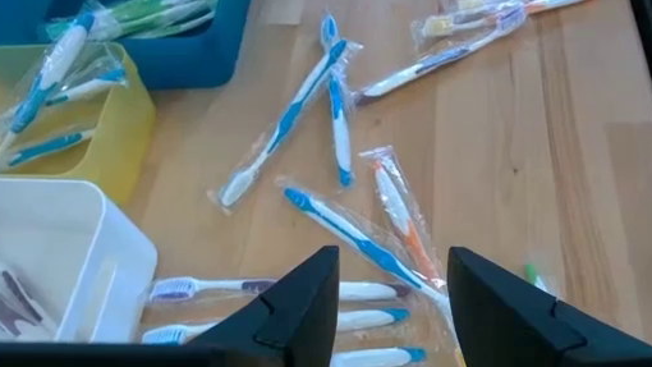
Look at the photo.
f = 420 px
### Find out if the scattered toothbrushes at column 350, row 234 is farther than 200mm from the camera
yes

### What is the depth value of the point at column 77, row 195, in millimetres? A rough figure will do. Reply in plain English.
Its depth is about 282mm.

### Work out whether the point at column 559, row 258 or the point at column 371, row 72 is the more distant one. Reply in plain English.
The point at column 371, row 72, by depth.

### Measure the point at column 105, row 86 to the scattered toothbrushes at column 350, row 234, straight line. Use millimetres. A rough figure will do. Reply in plain English.
I get 216mm.

### Depth estimate for the point at column 114, row 290, please. Use millimetres. A rough figure will do. Reply in plain English.
Roughly 269mm.

### Find the depth of the point at column 202, row 193. Use millimetres. A rough figure will do. Reply in plain English.
It's 349mm away.

### Can you tell how far the point at column 155, row 95 is from the camera, in millimetres? A rough figure will do. Reply in plain English.
Approximately 408mm.

### How far is the point at column 202, row 193 located from the point at column 114, row 290, in millimetres? A rough figure will do. Reply in plain English.
Roughly 105mm.

